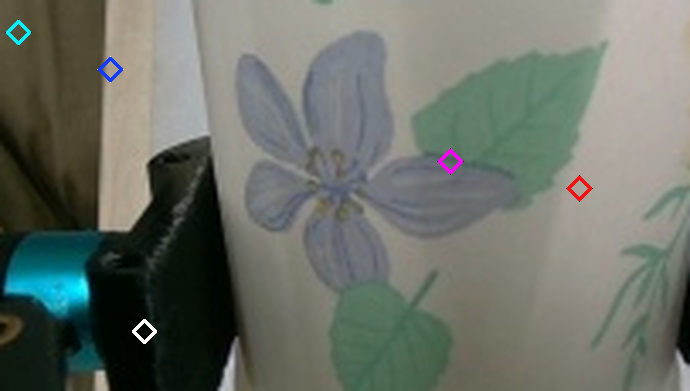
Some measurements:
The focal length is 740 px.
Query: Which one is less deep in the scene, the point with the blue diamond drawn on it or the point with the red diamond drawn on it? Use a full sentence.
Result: Out of the point with the blue diamond drawn on it and the point with the red diamond drawn on it, closest to the camera is the point with the red diamond drawn on it.
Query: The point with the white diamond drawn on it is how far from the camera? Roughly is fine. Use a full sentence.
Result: The point with the white diamond drawn on it is at a depth of 3 inches.
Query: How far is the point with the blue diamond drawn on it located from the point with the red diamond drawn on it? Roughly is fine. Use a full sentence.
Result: Taking depth into account, the point with the blue diamond drawn on it and the point with the red diamond drawn on it are 6 inches apart.
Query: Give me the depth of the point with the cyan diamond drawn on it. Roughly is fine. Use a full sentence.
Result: The camera depth at the point with the cyan diamond drawn on it is 12 inches.
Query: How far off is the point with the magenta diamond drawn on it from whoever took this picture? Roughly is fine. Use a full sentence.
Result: Along the camera's viewing axis, the point with the magenta diamond drawn on it is 3 inches out.
